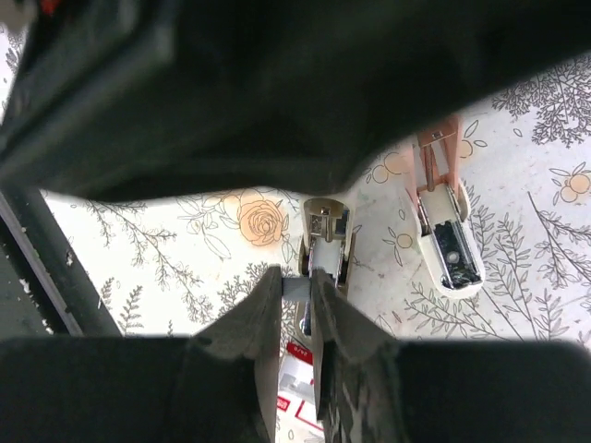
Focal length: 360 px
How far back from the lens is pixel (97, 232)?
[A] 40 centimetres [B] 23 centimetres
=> [B]
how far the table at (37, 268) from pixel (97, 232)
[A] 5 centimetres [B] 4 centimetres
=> [A]
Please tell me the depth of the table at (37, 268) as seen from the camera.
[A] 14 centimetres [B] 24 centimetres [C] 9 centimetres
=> [B]
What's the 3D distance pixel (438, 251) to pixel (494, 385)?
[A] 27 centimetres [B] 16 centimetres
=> [B]
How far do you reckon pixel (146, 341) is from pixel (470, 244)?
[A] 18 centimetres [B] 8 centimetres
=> [A]
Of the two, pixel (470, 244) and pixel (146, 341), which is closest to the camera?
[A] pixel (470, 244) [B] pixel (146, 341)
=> [B]
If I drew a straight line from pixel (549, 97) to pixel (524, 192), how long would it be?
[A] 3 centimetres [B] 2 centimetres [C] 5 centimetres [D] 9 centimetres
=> [C]
